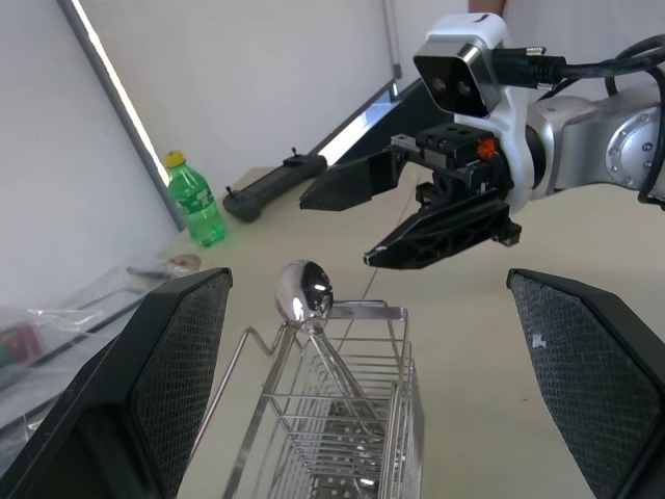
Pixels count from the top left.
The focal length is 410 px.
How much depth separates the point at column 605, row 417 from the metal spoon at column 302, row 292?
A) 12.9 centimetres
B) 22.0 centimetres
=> B
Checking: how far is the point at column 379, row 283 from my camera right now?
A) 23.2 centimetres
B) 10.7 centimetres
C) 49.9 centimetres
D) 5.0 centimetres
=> C
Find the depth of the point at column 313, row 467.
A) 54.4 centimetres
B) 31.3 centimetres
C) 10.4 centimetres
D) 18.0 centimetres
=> B
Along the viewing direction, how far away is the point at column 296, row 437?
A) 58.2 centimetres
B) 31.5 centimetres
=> B
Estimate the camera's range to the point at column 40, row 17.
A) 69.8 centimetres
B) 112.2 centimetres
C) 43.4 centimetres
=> A
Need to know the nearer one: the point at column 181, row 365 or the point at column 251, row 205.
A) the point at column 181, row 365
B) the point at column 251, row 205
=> A
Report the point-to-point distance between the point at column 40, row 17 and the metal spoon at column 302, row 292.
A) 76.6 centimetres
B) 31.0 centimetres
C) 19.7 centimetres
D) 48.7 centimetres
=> A
